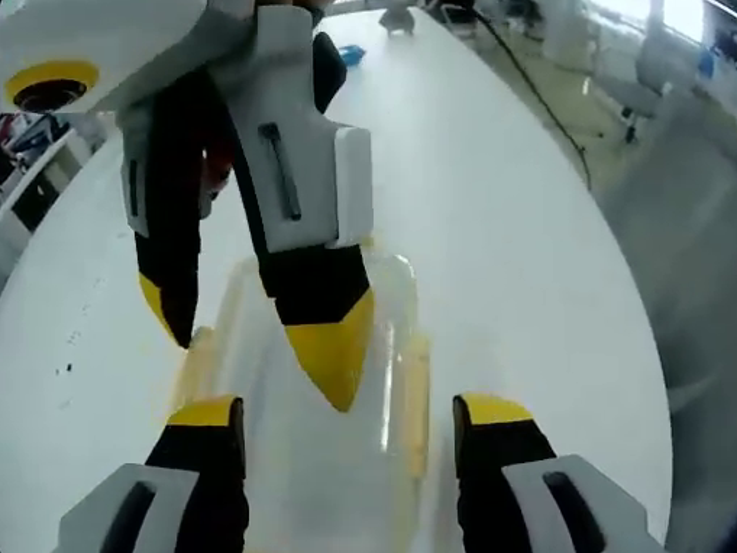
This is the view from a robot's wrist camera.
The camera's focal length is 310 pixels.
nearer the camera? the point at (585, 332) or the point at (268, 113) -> point at (268, 113)
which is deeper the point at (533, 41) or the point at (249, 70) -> point at (533, 41)
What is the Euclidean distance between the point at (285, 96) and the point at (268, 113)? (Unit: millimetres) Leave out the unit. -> 6
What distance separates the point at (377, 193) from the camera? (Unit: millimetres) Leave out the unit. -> 299
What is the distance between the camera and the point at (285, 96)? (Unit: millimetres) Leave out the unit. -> 64
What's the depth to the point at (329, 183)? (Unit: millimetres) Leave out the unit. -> 73
